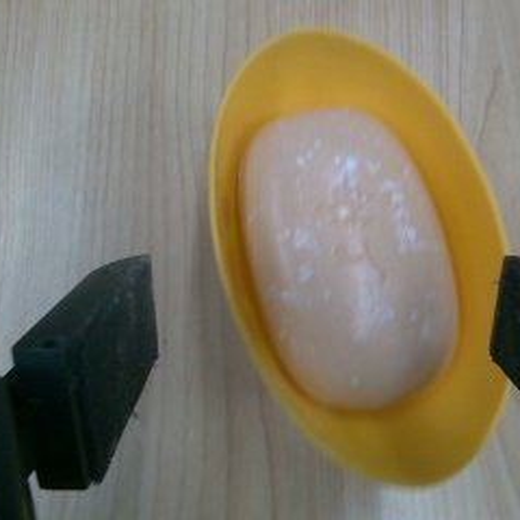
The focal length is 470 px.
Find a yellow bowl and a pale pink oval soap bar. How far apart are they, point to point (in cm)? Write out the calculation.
Yellow bowl: pixel (408, 443), depth ≈ 12.3 cm
Pale pink oval soap bar: pixel (347, 245), depth ≈ 12.8 cm
Offset across the image ≈ 5.4 cm
Depth offset = 12.8 - 12.3 = 0.5 cm
Distance = √(offset across the image² + depth offset²) = √(5.4² + 0.5²) = 5.4 cm
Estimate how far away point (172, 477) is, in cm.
16.2
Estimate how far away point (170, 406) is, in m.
0.168
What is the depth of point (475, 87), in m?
0.203
